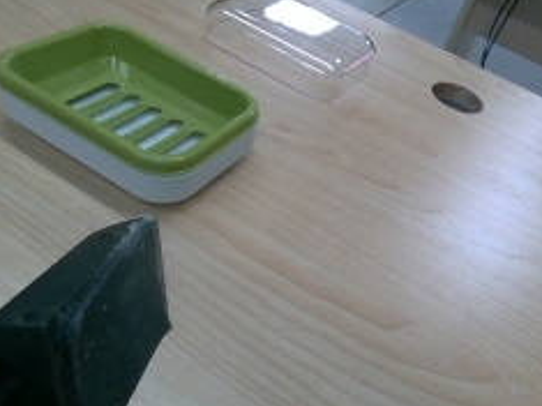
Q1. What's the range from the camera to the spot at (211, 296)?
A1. About 24.4 centimeters.

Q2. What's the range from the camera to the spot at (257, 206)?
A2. About 29.5 centimeters.

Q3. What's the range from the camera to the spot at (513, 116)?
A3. About 43.3 centimeters.

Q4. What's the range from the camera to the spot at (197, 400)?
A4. About 20.7 centimeters.

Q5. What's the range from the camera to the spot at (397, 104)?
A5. About 40.9 centimeters.

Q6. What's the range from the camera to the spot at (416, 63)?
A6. About 47.4 centimeters.

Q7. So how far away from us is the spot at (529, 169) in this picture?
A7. The depth is 37.6 centimeters.

